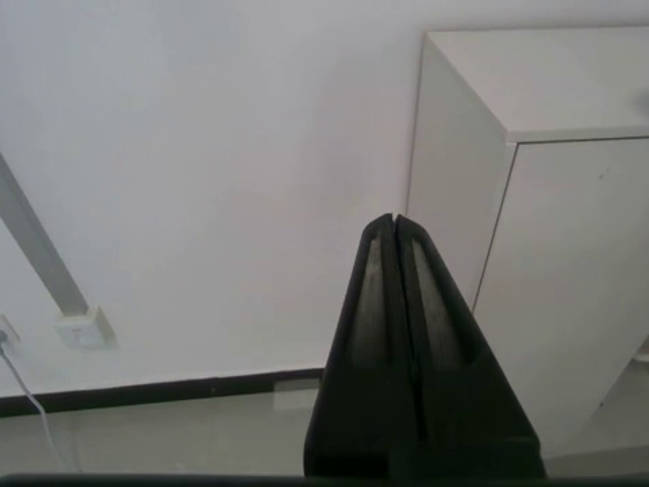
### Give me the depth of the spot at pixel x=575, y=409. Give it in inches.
23.0 inches

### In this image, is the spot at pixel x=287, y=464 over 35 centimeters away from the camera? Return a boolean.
true

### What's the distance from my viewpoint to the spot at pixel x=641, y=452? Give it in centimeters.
77.7 centimeters

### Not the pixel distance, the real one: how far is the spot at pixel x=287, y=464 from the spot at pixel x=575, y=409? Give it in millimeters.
513 millimeters

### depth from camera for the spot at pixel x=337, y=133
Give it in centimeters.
57.1 centimeters

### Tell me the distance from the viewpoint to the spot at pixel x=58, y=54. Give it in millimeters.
499 millimeters

